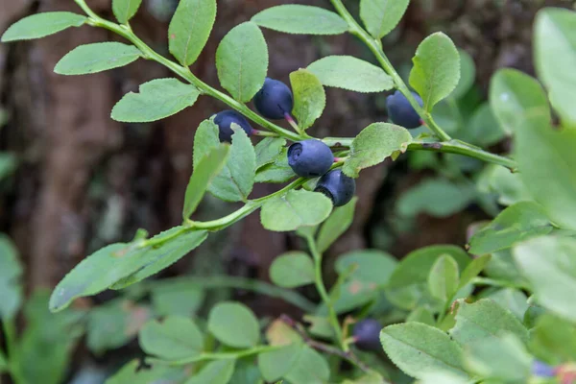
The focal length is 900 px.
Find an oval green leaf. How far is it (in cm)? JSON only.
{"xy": [300, 20], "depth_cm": 16.1}
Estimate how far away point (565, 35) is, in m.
0.101
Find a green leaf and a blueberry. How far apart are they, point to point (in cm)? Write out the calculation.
Green leaf: at (123, 265), depth ~ 12.7 cm
Blueberry: at (310, 158), depth ~ 13.7 cm
Offset across the image ~ 3.1 cm
Depth offset = 13.7 - 12.7 = 1.0 cm
Straight-line distance = sqrt(offset across the image**2 + depth offset**2) = sqrt(3.1**2 + 1.0**2) = 3.3 cm
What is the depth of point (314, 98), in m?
0.149
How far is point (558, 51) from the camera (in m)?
0.100
